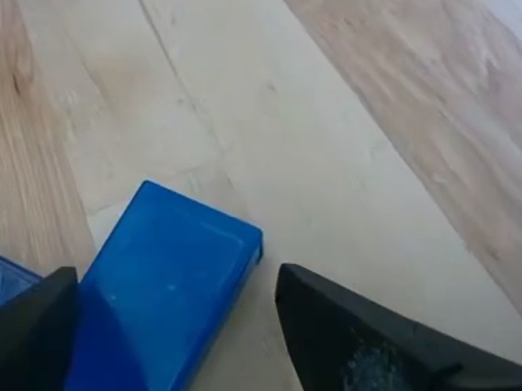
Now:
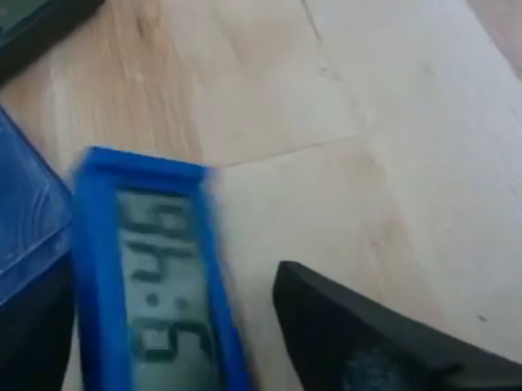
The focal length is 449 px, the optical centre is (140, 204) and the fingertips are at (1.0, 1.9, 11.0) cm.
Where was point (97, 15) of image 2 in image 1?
out of view
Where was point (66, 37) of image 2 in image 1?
out of view
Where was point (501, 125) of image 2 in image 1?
[336, 128]
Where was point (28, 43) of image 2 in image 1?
out of view
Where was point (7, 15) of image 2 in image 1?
out of view
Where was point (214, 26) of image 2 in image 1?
[84, 74]
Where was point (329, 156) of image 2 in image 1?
[191, 182]
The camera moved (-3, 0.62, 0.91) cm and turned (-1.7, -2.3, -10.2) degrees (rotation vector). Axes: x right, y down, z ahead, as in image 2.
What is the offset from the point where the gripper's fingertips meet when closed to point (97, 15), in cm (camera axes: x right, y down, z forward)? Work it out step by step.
Match in image 1: out of view, so can't triangulate
Depth by eye: about 16.2 cm
Right of the camera = (x - centre x) * depth / focal length = (97 - 140) * 16.2 / 449 = -1.6 cm
Down from the camera = (y - centre y) * depth / focal length = (15 - 204) * 16.2 / 449 = -6.8 cm
From the fingertips = (right, down, depth) - fingertips = (-1.6, -6.8, 16.2) - (1.0, 1.9, 11.0) = (-2.6, -8.7, 5.2) cm
Between the fingers? no
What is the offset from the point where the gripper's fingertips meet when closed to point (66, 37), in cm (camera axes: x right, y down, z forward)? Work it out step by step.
Match in image 1: out of view, so can't triangulate
Depth by eye: about 16.1 cm
Right of the camera = (x - centre x) * depth / focal length = (66 - 140) * 16.1 / 449 = -2.7 cm
Down from the camera = (y - centre y) * depth / focal length = (37 - 204) * 16.1 / 449 = -6.0 cm
From the fingertips = (right, down, depth) - fingertips = (-2.7, -6.0, 16.1) - (1.0, 1.9, 11.0) = (-3.7, -7.9, 5.1) cm
Between the fingers? no
